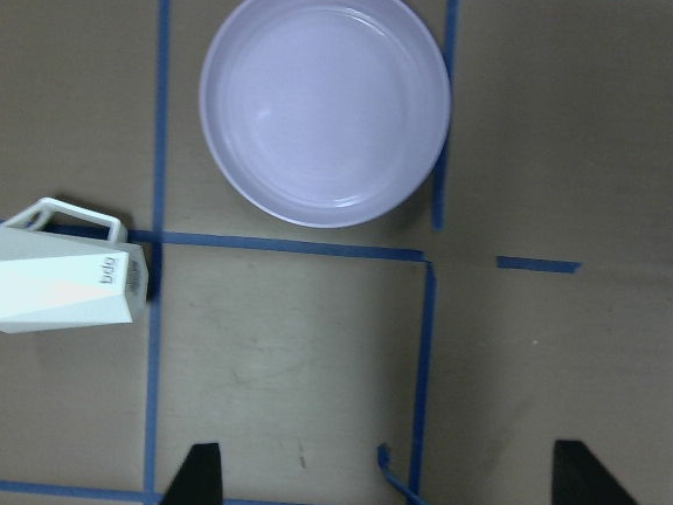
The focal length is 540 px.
What's the distance between pixel (279,422) and pixel (617,182)?
1: 0.73 metres
2: 0.36 metres
Answer: 2
Determine whether pixel (456,129) is positioned at a distance of less than 0.87 metres from the camera.
1: Yes
2: No
Answer: 1
Tell me the distance from the viewpoint to pixel (617,182).
1: 0.46 metres
2: 0.22 metres
3: 0.10 metres
4: 0.05 metres
Answer: 1
